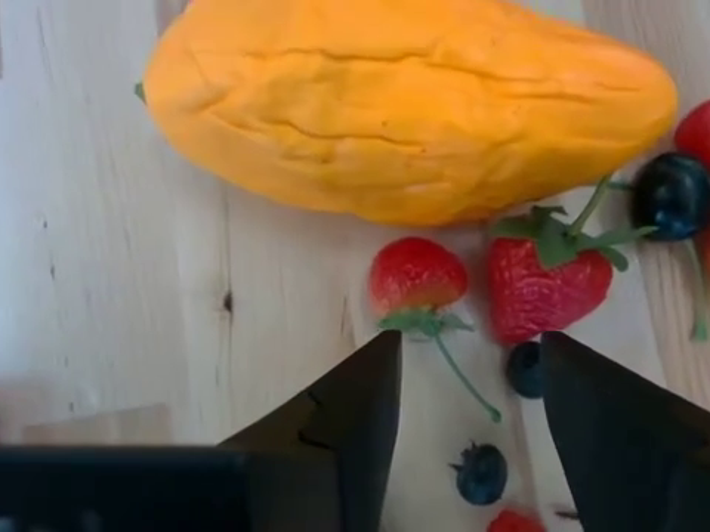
- The red toy strawberry seen at (552, 265) should sit in the middle of the final image. Trimming is not allowed, only adding canvas: which side, left or right?
Options: right | left
- right
- To fix the centring error on the red toy strawberry seen at (552, 265), should the camera be rotated left or right?
Options: right | left
- right
